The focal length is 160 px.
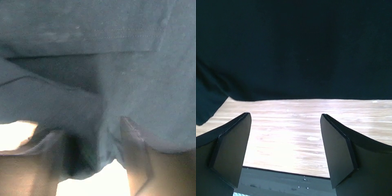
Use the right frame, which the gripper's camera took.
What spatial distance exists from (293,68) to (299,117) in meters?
0.08

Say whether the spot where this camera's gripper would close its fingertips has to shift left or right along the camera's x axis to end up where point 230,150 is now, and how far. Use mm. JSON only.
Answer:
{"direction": "left", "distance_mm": 31}

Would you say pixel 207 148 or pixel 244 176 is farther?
pixel 244 176

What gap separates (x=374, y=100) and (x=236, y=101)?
19.4cm

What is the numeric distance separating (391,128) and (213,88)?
0.26 metres

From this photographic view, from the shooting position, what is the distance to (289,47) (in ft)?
0.60

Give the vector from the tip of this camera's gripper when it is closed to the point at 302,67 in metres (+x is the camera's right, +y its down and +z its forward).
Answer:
(0.019, -0.054, 0.043)

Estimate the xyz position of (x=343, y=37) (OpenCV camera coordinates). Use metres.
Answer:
(0.051, -0.062, 0.166)

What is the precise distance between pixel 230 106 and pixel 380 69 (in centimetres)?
21.6

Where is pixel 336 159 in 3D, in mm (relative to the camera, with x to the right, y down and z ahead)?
(27, 40, 103)

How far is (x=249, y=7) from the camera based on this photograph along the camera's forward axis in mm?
170

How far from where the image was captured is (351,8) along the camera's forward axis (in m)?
0.15

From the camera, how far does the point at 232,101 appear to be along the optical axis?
0.815ft

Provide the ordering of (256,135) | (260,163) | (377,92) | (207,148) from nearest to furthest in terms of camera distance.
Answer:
(207,148), (377,92), (256,135), (260,163)

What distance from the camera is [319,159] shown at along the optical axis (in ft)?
0.88

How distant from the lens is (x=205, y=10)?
183 mm

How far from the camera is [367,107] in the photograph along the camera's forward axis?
0.20m

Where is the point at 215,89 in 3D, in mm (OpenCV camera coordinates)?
(-122, -12, 242)

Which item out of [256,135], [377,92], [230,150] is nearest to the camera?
[230,150]

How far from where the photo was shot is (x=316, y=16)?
161 millimetres

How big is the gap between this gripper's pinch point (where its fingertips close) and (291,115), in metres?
0.09

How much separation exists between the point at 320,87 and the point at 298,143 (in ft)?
0.36

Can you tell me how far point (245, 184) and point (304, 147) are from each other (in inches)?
8.25

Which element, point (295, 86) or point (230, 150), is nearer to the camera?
point (230, 150)

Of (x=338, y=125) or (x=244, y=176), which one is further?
(x=244, y=176)

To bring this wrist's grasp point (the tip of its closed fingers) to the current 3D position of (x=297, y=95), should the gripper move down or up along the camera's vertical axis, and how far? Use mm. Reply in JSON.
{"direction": "up", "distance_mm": 21}

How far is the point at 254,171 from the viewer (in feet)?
1.09
